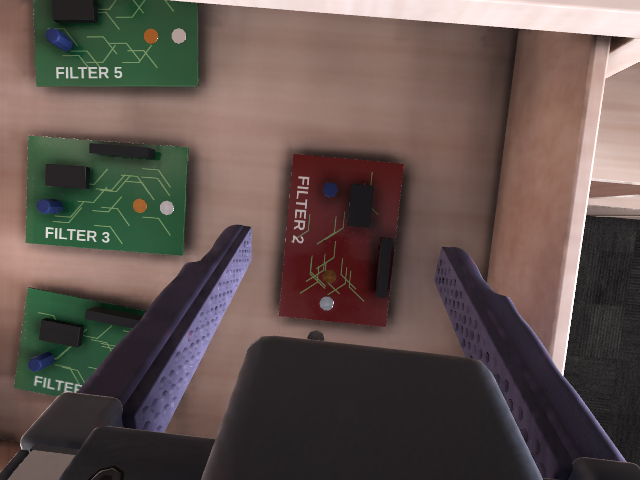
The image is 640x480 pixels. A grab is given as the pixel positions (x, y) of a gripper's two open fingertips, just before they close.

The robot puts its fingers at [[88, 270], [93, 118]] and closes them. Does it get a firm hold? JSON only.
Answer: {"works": true}

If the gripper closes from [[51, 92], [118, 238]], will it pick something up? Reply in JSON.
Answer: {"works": false, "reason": "slips"}

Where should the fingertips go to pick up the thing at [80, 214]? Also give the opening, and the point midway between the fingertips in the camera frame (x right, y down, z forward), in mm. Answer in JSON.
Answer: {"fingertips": [[107, 269], [113, 122]], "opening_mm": 83, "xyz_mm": [-119, -25, 218]}

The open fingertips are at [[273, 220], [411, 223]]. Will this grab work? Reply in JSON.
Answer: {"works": true}

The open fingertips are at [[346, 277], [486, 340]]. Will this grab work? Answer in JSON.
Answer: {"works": false, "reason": "blocked"}

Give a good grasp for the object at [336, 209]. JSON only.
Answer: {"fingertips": [[267, 233], [413, 248]]}

